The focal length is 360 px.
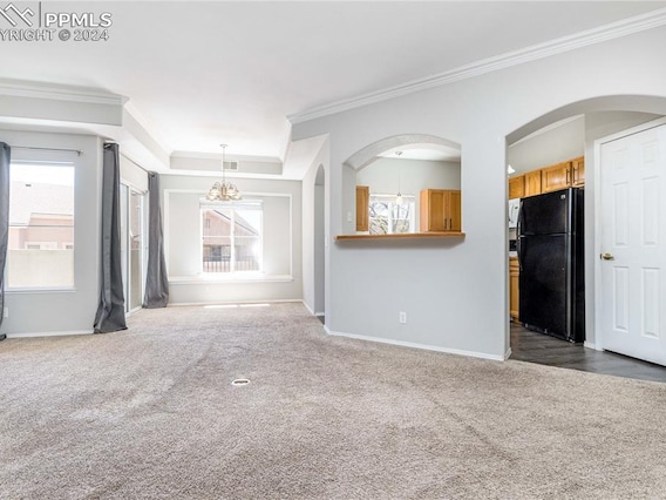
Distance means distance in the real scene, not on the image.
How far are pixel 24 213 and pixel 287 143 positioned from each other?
353cm

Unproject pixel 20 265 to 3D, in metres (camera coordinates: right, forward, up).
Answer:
(-3.94, 4.60, -0.20)

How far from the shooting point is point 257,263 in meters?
7.66

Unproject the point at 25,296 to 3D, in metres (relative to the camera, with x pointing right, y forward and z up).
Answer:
(-3.84, 4.54, -0.58)

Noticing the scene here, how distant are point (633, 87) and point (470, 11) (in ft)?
4.59

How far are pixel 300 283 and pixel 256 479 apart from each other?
5965 mm

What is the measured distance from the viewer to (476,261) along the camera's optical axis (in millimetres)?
3447

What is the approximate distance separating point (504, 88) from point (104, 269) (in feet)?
16.7

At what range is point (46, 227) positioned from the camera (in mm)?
4670

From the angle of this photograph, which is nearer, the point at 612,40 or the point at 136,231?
the point at 612,40

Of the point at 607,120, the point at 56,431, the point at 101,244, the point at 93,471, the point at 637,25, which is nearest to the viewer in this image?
the point at 93,471

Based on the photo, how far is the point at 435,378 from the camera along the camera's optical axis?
2.87 m

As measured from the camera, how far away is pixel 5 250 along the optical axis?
441 cm

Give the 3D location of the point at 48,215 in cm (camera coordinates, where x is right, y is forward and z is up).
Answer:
(-366, 469, 44)

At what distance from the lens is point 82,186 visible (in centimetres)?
468

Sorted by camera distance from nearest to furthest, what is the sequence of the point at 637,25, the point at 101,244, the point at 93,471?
the point at 93,471
the point at 637,25
the point at 101,244

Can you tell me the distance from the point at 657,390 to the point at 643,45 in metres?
2.60

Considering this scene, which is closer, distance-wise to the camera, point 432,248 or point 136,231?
point 432,248

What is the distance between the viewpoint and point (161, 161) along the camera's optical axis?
20.1ft

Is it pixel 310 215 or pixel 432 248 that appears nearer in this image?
pixel 432 248

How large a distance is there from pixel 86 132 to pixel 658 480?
598 centimetres

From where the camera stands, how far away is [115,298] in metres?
4.89

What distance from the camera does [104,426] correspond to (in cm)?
215
